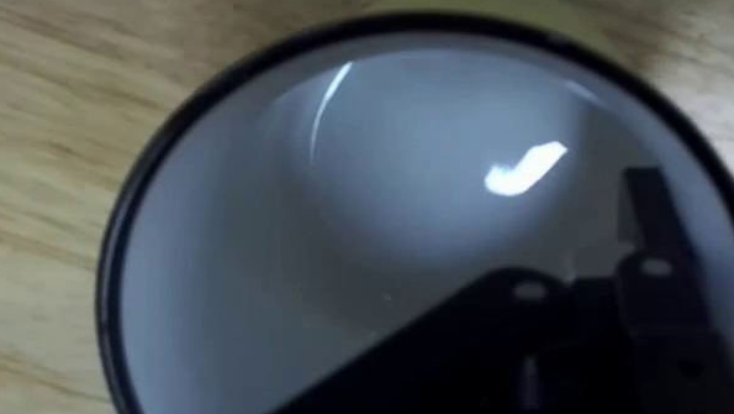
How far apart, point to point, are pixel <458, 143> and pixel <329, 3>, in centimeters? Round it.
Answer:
4 centimeters
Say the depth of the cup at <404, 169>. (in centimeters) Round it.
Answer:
21 centimeters
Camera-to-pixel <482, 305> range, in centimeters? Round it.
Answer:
12 centimeters
